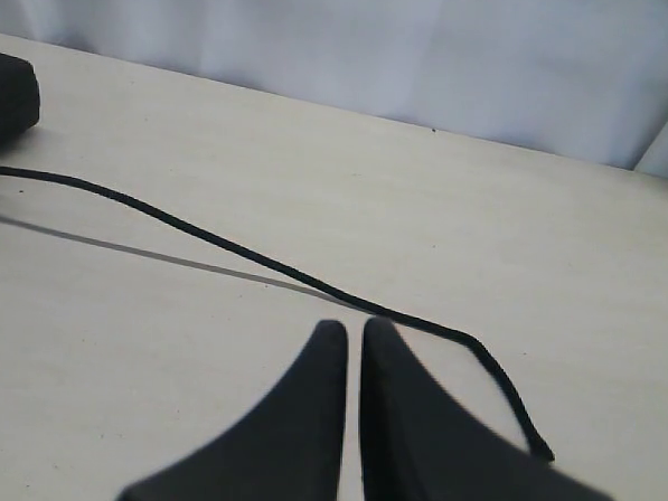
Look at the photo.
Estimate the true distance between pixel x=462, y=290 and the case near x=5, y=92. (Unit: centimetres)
40.1 centimeters
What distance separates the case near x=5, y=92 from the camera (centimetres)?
44.5 centimeters
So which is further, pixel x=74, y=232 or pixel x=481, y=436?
Pixel x=74, y=232
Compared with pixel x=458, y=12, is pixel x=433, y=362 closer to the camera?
Yep
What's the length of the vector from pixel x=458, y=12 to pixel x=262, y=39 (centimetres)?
22.7 centimeters
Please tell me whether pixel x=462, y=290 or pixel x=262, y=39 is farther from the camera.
Pixel x=262, y=39
